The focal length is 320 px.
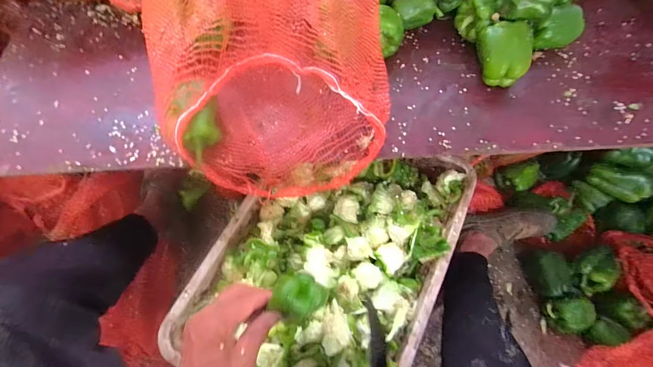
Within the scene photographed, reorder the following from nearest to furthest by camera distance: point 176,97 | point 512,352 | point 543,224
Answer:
1. point 176,97
2. point 512,352
3. point 543,224

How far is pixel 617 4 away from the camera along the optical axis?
0.658m

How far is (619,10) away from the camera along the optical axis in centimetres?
65.2

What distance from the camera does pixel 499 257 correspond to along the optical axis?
2.689ft

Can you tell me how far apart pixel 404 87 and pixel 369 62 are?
0.272 ft

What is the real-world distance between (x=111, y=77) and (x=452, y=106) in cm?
62.4

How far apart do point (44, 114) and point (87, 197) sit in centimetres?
30.2

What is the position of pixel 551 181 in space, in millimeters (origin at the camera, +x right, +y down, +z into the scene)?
(613, -5, 858)

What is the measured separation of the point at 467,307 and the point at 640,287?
1.419 ft

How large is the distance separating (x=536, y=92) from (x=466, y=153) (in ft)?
0.653

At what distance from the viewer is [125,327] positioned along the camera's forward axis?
0.690m

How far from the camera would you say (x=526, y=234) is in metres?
0.765

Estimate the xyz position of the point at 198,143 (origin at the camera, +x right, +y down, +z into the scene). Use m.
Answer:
(-0.198, -0.061, 0.485)

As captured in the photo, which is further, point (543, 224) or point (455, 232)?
point (543, 224)

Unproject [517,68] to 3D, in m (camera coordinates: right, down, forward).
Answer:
(0.319, -0.192, 0.527)

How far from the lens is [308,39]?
532 millimetres

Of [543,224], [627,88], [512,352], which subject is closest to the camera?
[512,352]

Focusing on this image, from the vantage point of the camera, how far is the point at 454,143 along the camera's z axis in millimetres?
525

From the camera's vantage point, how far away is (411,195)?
22.42 inches

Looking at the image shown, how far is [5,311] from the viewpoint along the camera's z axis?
359 millimetres

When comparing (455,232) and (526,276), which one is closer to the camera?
(455,232)

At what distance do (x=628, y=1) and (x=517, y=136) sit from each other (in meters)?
0.448

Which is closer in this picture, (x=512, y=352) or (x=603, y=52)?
(x=512, y=352)
